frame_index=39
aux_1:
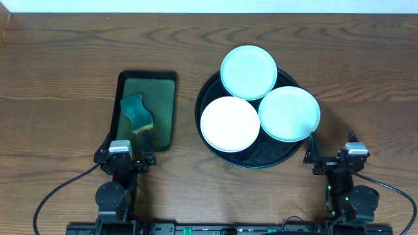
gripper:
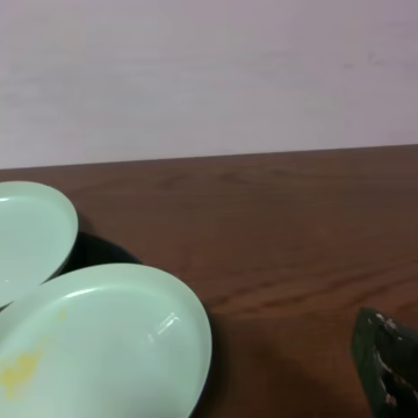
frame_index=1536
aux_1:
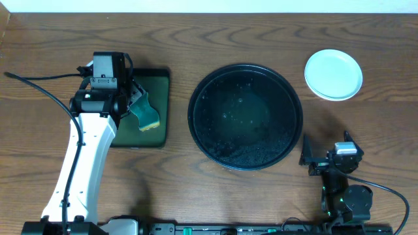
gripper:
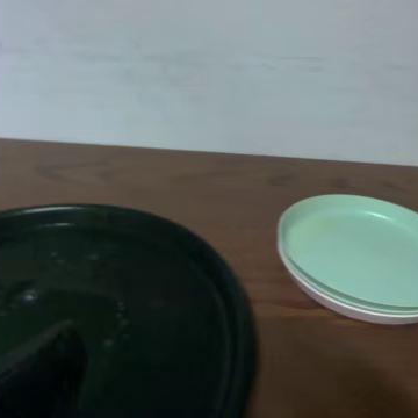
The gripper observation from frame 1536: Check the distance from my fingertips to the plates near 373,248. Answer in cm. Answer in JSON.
{"answer_cm": 32.8}
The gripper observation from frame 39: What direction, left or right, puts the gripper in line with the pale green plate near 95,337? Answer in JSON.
{"answer": "left"}
